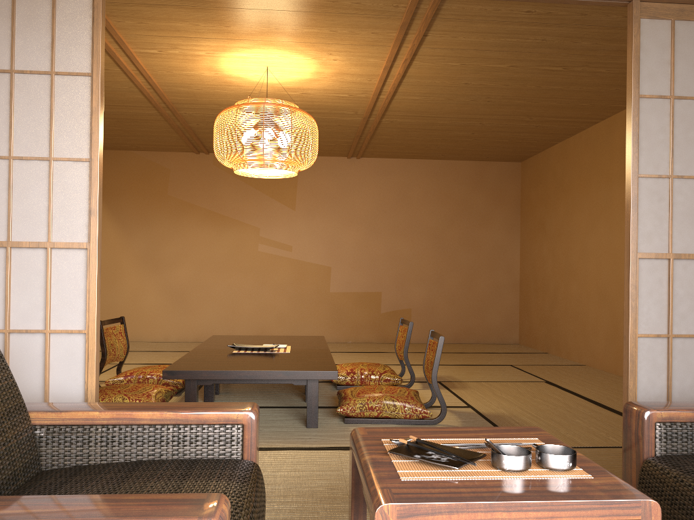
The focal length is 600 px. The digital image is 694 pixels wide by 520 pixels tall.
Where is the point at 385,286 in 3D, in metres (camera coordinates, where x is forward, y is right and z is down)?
(8.11, 0.52, 0.20)

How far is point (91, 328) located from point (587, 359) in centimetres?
547

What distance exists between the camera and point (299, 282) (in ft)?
26.3

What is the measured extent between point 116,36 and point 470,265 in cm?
550

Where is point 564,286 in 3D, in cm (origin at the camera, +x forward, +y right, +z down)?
(686, 248, 17)

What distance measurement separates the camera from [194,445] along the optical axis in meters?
1.67

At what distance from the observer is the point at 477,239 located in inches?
323

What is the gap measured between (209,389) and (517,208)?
5.49m

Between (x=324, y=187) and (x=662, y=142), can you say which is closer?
(x=662, y=142)

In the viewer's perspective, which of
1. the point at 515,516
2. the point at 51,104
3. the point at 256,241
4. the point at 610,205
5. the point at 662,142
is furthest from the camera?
the point at 256,241

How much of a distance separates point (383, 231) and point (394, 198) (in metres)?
0.48

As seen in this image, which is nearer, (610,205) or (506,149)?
(610,205)

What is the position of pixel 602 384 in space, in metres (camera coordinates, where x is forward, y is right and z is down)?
(5.18, 2.21, 0.97)

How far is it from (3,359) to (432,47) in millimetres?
3478

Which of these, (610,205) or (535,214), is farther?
(535,214)

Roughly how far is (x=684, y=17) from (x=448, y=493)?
6.71 ft

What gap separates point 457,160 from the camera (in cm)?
818

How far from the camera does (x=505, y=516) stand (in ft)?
3.61

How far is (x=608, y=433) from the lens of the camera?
3539 mm

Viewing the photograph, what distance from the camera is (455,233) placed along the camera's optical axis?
26.9ft

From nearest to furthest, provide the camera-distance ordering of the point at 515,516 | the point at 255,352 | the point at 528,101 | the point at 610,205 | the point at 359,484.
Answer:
1. the point at 515,516
2. the point at 359,484
3. the point at 255,352
4. the point at 528,101
5. the point at 610,205

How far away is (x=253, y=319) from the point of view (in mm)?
7974

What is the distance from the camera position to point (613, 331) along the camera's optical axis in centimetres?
576
